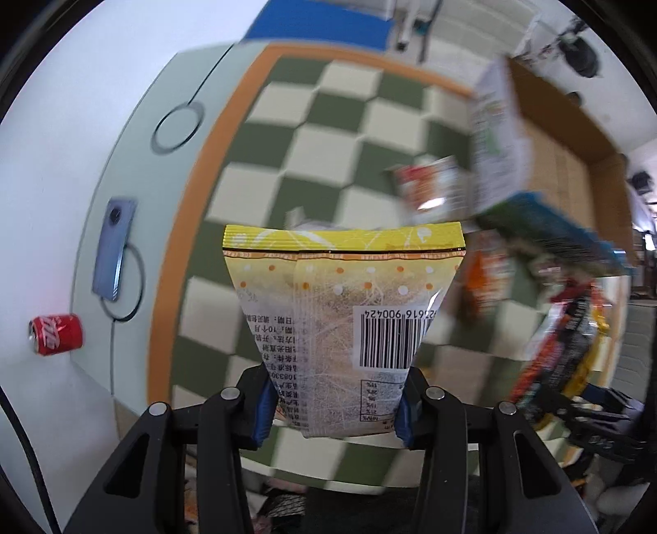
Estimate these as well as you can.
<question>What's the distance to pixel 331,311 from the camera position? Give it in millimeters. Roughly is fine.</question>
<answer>Approx. 74 mm</answer>
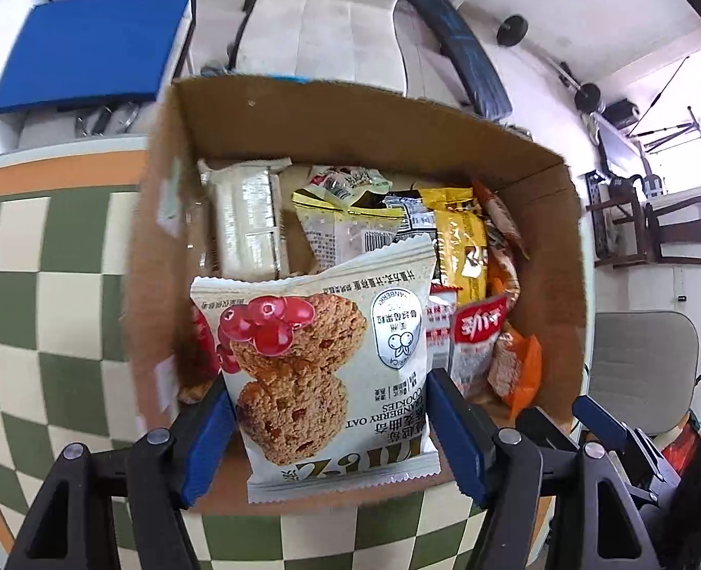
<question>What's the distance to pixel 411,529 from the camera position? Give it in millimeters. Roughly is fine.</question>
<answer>Approx. 285 mm</answer>
